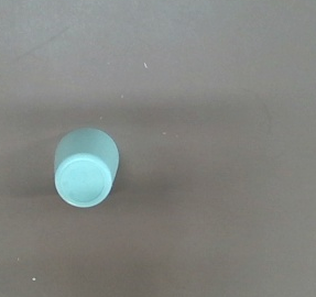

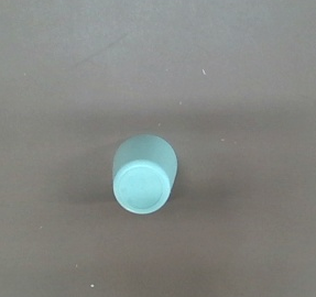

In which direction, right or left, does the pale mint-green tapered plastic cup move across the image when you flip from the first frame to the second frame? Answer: right
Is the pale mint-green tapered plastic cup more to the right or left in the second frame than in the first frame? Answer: right
